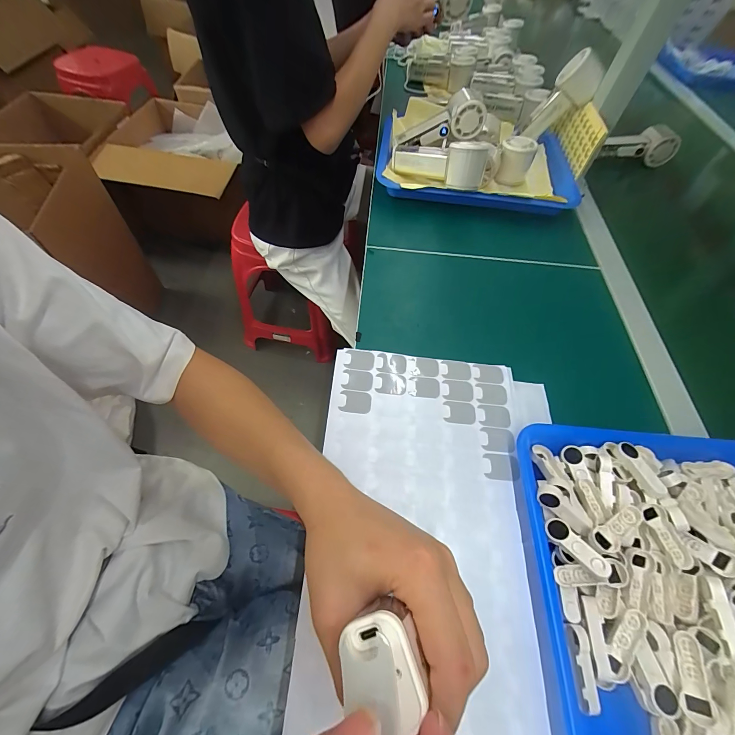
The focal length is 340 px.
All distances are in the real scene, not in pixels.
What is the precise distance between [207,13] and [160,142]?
3.859 feet

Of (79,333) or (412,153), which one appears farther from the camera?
(412,153)

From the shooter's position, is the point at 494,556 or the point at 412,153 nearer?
the point at 494,556

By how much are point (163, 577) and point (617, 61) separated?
0.91 m

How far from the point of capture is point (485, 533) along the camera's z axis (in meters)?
0.30

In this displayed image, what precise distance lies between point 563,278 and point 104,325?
0.55 meters

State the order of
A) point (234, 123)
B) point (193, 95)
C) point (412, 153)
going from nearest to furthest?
point (412, 153) < point (234, 123) < point (193, 95)

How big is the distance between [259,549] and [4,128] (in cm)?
214.5

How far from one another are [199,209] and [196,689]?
1307mm

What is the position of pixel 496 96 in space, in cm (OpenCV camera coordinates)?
(27.7, -58.3, 72.1)

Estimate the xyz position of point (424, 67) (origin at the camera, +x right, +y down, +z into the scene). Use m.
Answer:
(0.137, -0.720, 0.805)

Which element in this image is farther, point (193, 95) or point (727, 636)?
point (193, 95)

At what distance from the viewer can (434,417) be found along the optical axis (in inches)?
13.81

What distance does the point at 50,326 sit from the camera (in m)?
0.23

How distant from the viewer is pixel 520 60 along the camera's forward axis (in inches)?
30.25

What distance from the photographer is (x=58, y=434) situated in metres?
0.28

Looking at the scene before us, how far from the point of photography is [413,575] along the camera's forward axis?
0.16m

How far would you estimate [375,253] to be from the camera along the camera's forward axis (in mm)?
494

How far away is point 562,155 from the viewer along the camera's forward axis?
0.61 meters

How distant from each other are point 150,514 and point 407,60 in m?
1.15

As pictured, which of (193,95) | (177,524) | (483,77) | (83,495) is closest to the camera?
(83,495)

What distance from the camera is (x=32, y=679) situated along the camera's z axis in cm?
26.9

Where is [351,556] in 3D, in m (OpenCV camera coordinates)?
(-0.008, 0.099, 0.176)
